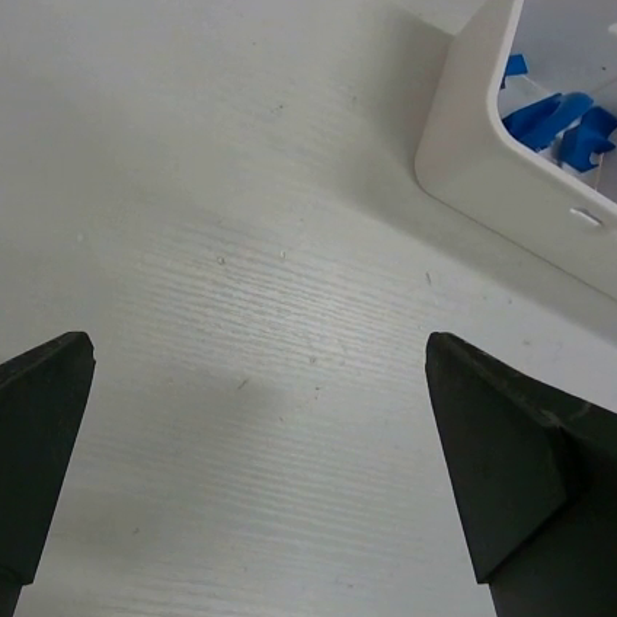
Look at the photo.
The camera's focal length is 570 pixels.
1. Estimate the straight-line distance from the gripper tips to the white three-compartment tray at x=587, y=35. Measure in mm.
Close to 211 mm.
